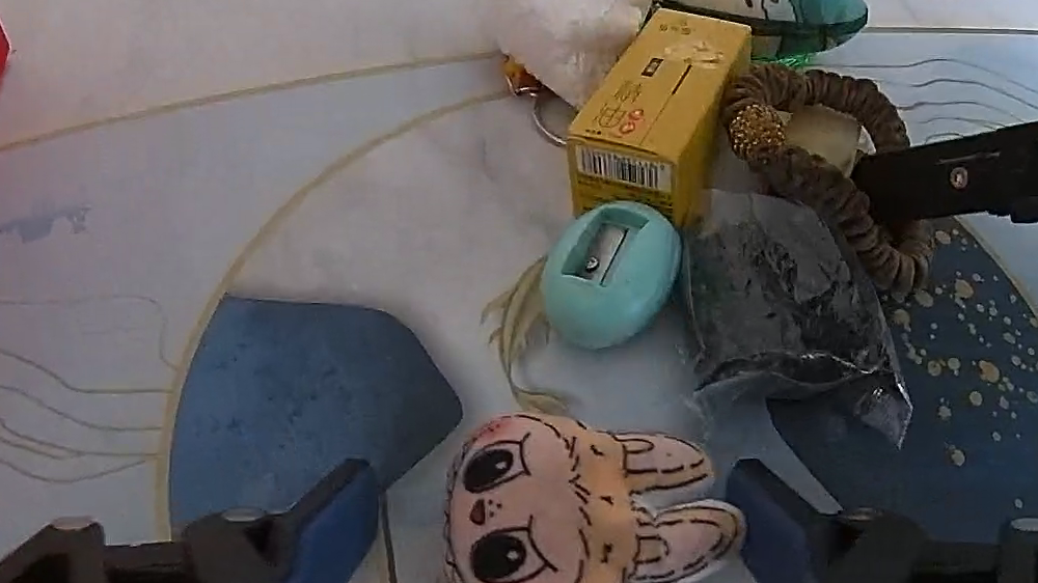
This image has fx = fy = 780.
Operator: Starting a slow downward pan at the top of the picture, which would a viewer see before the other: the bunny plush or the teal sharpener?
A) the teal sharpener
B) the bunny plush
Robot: A
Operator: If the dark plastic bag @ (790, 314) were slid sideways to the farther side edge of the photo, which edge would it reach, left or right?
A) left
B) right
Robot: A
